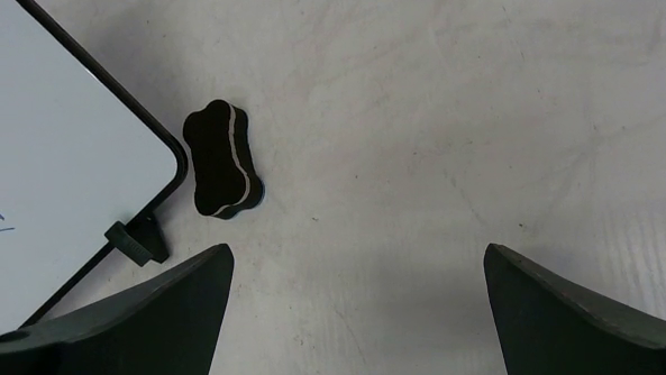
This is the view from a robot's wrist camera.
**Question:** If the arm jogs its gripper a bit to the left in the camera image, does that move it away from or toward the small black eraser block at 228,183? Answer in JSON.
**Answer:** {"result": "toward"}

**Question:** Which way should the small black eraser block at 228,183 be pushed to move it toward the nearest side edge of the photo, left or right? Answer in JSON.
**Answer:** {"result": "left"}

